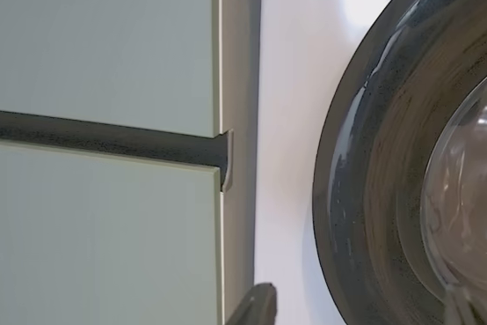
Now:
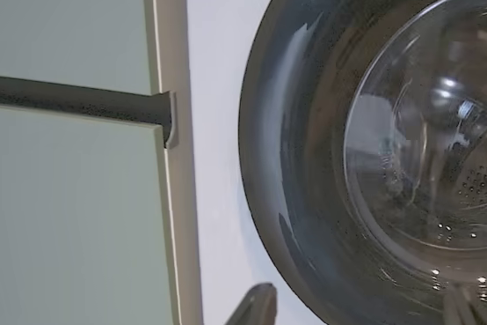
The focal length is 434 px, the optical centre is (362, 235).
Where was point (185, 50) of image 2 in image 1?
[252, 90]
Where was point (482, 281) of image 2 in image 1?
out of view
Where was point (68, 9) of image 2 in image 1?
[124, 45]
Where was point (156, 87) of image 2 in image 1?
[217, 129]
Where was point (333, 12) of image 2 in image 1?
[426, 53]
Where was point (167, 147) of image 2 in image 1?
[223, 190]
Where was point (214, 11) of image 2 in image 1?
[289, 50]
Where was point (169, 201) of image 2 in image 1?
[223, 247]
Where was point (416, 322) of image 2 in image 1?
out of view
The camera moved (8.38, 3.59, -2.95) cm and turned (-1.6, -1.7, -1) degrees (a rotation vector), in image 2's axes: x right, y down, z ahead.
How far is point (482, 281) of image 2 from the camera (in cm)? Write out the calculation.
In image 1: out of view, so can't triangulate
Estimated depth ≈ 49.9 cm
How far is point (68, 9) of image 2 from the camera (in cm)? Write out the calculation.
In image 1: (124, 45)
Lens distortion: too large to triangulate
Estimated depth ≈ 37.8 cm
